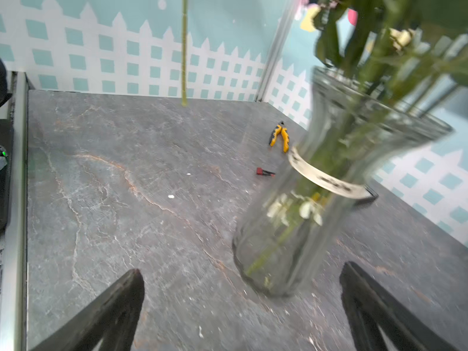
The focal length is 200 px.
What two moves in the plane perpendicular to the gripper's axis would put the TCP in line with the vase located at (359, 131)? Move the gripper 8cm right and 5cm up.
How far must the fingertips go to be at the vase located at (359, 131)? About 12cm from the vase located at (359, 131).
